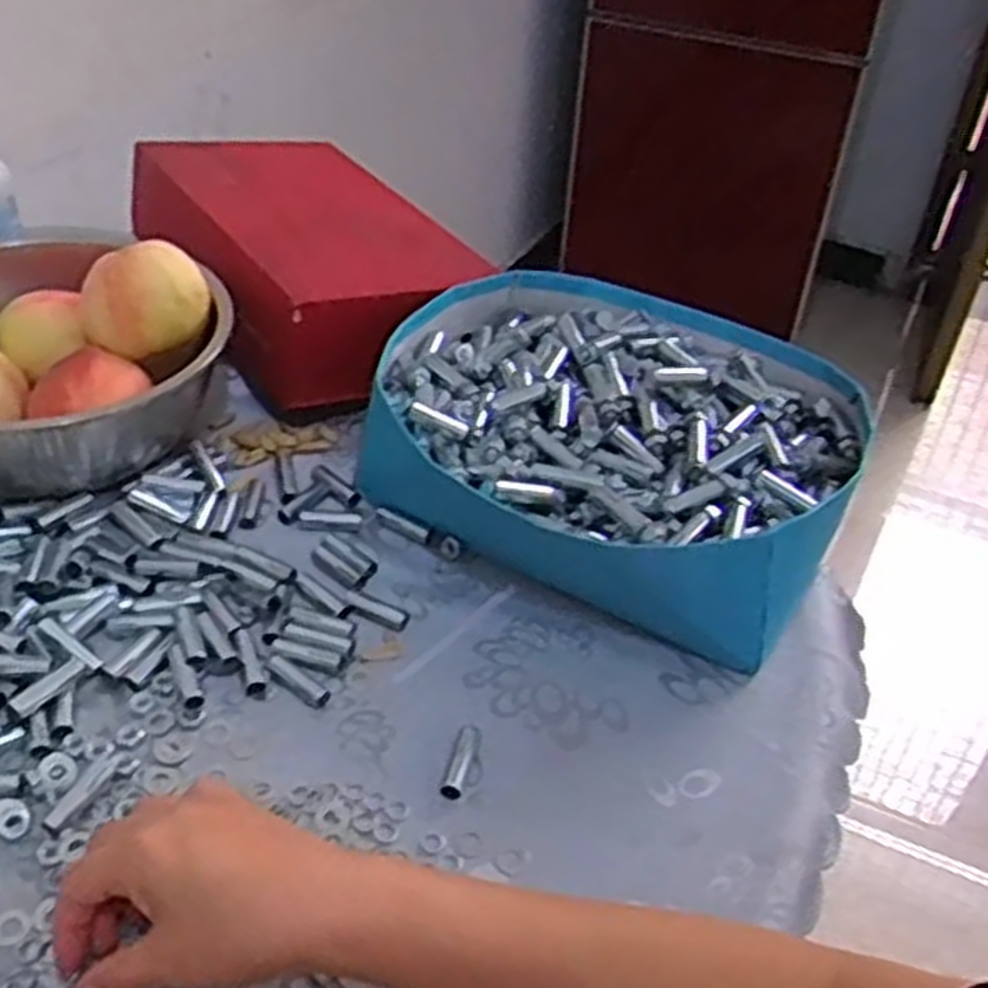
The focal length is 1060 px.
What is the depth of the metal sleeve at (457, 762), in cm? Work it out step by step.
Edge pixels: (473, 725), (449, 800)
Real size ≈ 4.0 cm
Apparent size = √((473 − 449)² + (800 − 725)²) = 79 px
Depth = focal length × real size ÷ apparent size = 1060 × 4.0 ÷ 79 = 53.7 cm
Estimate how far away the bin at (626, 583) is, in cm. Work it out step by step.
Edge pixels: (387, 342), (833, 542)
Real size ≈ 31.7 cm
Apparent size = √((833 − 387)² + (542 − 342)²) = 489 px
Depth = focal length × real size ÷ apparent size = 1060 × 31.7 ÷ 489 = 68.7 cm
